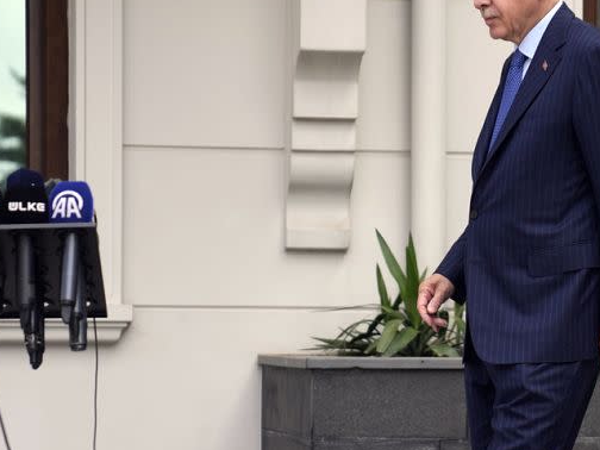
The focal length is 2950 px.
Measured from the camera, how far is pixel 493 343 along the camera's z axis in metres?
6.60

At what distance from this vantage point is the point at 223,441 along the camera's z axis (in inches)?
451

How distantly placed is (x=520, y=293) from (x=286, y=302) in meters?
5.02

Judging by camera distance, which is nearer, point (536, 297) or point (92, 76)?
point (536, 297)

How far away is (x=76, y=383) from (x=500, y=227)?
15.6 ft

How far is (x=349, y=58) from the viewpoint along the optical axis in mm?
11333

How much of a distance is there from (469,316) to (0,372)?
4575mm

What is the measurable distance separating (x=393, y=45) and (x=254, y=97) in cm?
63

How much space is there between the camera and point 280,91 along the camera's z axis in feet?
38.2

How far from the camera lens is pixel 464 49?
1187 cm

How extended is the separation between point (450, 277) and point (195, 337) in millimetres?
4293

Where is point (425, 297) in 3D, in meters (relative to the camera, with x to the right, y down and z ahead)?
(0.30, 0.17, 7.18)

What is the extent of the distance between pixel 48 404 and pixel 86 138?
3.35 feet

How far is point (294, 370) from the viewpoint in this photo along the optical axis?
1040 cm

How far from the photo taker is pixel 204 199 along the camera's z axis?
11.5 meters

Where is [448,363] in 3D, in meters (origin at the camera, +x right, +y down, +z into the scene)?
(0.51, 0.47, 10.11)

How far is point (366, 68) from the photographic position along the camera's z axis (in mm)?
11764

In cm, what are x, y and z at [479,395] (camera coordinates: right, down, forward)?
(42, 40, 691)

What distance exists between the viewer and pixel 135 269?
1140 centimetres

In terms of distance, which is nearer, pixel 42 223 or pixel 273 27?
pixel 42 223
